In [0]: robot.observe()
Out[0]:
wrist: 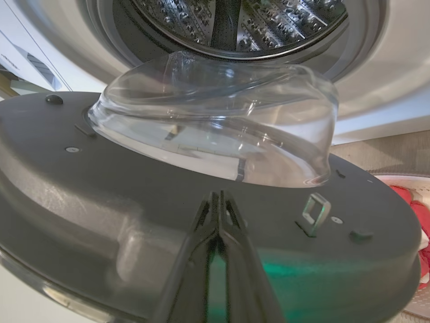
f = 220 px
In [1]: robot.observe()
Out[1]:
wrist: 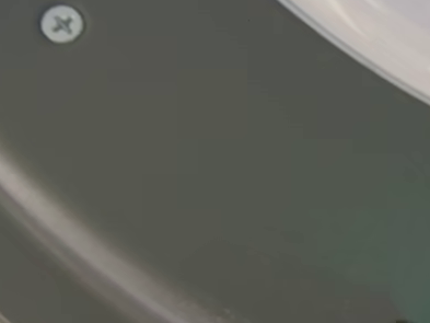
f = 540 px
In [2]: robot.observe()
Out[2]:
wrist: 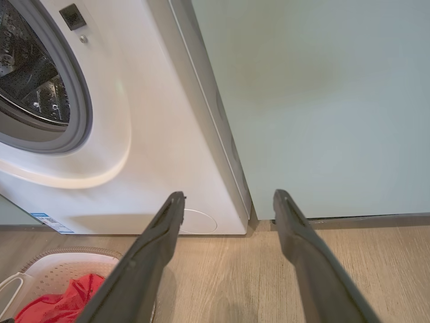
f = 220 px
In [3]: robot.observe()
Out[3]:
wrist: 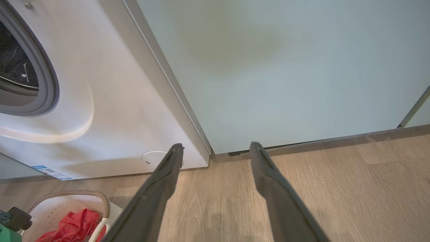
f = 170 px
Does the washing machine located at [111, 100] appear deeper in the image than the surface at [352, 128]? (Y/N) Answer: N
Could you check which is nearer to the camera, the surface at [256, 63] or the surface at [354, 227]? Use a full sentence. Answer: Of the surface at [256, 63] and the surface at [354, 227], the shallower in depth is the surface at [256, 63].
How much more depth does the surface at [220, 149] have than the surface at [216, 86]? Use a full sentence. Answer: Relative to the camera, the surface at [220, 149] is deeper than the surface at [216, 86] by 5.7 in.
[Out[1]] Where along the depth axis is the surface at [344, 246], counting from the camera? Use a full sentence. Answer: Looking through the camera, the surface at [344, 246] is about 4.7 in away.
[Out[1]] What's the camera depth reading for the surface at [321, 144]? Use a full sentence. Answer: The surface at [321, 144] is at a depth of 5.0 in.
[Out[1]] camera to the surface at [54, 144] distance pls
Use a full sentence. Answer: The surface at [54, 144] sits 5.2 in from the camera.
